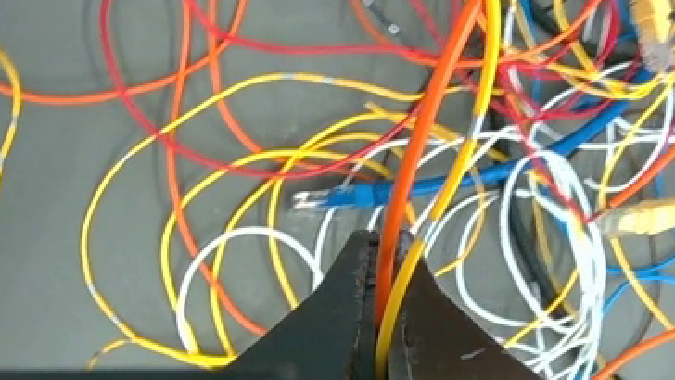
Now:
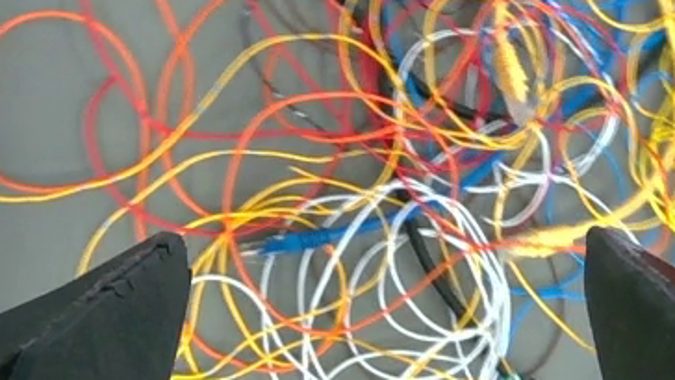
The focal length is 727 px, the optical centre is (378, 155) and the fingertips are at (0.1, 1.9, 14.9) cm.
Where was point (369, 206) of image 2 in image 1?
[463, 159]
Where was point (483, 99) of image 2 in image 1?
[608, 32]
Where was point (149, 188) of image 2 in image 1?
[188, 112]
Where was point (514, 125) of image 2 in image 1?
[643, 69]
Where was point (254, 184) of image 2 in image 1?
[323, 116]
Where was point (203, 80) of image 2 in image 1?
out of view
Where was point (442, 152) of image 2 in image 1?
[553, 96]
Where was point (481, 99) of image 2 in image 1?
[606, 32]
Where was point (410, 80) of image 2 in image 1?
out of view
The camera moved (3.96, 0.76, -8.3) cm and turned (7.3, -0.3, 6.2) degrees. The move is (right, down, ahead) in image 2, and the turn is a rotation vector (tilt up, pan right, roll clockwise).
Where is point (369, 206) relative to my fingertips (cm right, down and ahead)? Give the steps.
Match in image 1: (463, 159)
Lens distortion: small
Corrected for the turn = (463, 159) rotated by (-7.3, 0.3, -6.2) degrees = (473, 243)
Shift in x = 473 - 369 = 104 px
Pixels from centre = 473 - 378 = 95 px
Depth = (focal length · move right - pixels from centre · move ahead) / shift = (727 · 3.96 - 95 · (-8.3)) / 104 = (2878.92 - (-788.5)) / 104 = 3667.42 / 104 = 35.3 cm
Right of the camera = (x - centre x) · depth / focal length = (369 - 378) · 35.3 / 727 = -0.4 cm
Down from the camera = (y - centre y) · depth / focal length = (206 - 155) · 35.3 / 727 = 2.5 cm
Offset = (right, down, depth) - fingertips = (-0.4, 2.5, 35.3) - (0.1, 1.9, 14.9) = (-0.5, 0.6, 20.4) cm
Is that point where the fingertips would close? no
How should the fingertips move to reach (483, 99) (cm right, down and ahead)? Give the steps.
Match in image 1: (608, 32)
Lens distortion: small
Corrected for the turn = (608, 32) rotated by (-7.3, 0.3, -6.2) degrees = (599, 102)
Shift in x = 599 - 483 = 116 px
Pixels from centre = 599 - 378 = 221 px
Depth = (focal length · move right - pixels from centre · move ahead) / shift = (727 · 3.96 - 221 · (-8.3)) / 116 = (2878.92 - (-1834.3)) / 116 = 4713.22 / 116 = 40.6 cm
Right of the camera = (x - centre x) · depth / focal length = (483 - 378) · 40.6 / 727 = 5.9 cm
Down from the camera = (y - centre y) · depth / focal length = (99 - 155) · 40.6 / 727 = -3.1 cm
Offset = (right, down, depth) - fingertips = (5.9, -3.1, 40.6) - (0.1, 1.9, 14.9) = (5.8, -5.0, 25.7) cm
Is that point where the fingertips would close? no
